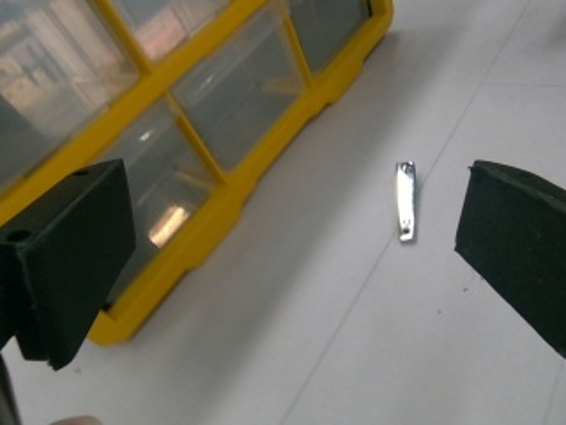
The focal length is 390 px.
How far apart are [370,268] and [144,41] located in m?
0.184

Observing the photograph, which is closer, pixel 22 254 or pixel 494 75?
pixel 22 254

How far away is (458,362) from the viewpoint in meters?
0.174

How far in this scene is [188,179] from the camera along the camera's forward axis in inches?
10.35

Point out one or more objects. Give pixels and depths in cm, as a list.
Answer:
- nail clipper (405, 200): 23.7 cm

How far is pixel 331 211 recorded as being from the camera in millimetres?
262

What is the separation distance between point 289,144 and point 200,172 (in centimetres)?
9.3

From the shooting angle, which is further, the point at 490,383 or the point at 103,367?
the point at 103,367

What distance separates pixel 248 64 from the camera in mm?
277

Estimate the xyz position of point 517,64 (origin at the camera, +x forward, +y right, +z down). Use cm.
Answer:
(29.4, 17.7, -11.2)

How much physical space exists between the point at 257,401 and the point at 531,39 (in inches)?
13.10

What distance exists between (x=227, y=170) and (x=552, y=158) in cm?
20.7

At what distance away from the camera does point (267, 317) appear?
22.5 centimetres

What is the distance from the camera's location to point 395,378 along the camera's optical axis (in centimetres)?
17.9

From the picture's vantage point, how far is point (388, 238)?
23.2 cm

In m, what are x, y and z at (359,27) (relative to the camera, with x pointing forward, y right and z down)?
(0.372, 0.074, -0.179)

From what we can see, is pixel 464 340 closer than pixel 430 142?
Yes

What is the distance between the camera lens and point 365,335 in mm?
198
